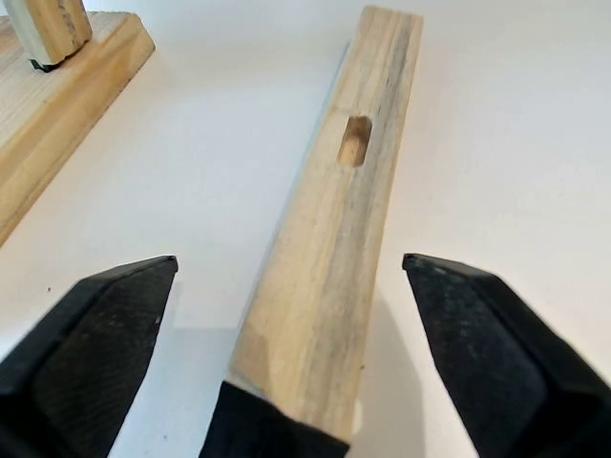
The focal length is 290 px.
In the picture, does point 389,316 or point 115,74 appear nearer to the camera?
point 389,316

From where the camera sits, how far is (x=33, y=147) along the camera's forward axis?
152 mm

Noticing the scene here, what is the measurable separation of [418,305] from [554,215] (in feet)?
0.360

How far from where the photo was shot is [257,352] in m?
0.091

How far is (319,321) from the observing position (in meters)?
0.096

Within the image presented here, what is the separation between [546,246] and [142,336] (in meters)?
0.169

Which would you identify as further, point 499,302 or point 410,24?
point 410,24

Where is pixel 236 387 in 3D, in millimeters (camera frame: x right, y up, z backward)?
(-19, -43, -89)

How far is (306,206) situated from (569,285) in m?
0.120

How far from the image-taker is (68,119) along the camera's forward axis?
0.556 feet

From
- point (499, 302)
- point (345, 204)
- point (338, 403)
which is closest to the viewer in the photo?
point (499, 302)

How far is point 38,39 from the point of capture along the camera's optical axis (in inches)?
6.33

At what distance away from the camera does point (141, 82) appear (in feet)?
0.680

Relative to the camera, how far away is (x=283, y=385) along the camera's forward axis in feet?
0.282

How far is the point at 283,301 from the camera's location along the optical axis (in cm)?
10.0

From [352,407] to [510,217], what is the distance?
122 mm

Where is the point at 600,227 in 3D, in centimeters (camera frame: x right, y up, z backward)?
(14.5, 0.9, -13.8)

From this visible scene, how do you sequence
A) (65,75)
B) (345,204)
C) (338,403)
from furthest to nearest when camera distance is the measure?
(65,75) > (345,204) > (338,403)

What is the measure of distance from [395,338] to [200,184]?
0.401ft

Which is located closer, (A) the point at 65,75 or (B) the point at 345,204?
(B) the point at 345,204

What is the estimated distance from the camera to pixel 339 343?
0.093 m

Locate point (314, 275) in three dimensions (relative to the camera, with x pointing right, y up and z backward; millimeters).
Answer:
(5, -11, -105)
